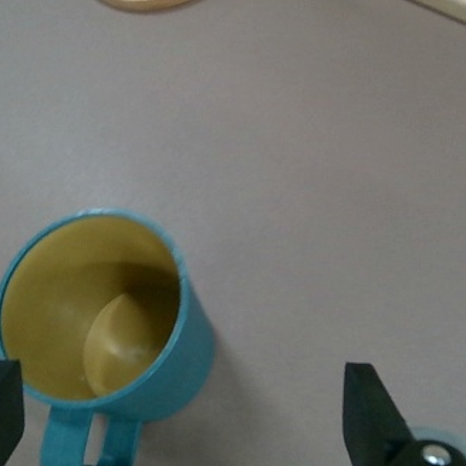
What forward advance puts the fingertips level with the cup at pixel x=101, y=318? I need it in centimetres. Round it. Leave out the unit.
15
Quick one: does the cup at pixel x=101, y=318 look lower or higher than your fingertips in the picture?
higher
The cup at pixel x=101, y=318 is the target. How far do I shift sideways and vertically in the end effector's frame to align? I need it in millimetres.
left: 57, then down: 27
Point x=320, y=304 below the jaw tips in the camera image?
no
